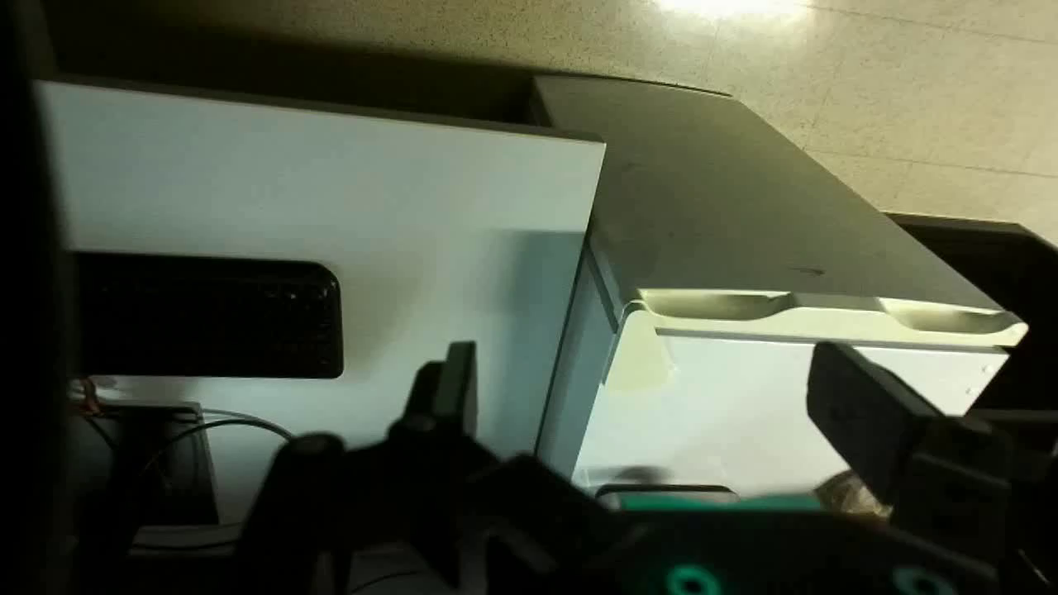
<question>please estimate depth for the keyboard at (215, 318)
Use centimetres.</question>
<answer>The camera is 75.2 cm from the keyboard at (215, 318).</answer>
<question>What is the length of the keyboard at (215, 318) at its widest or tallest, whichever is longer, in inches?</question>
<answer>About 12.2 in.</answer>
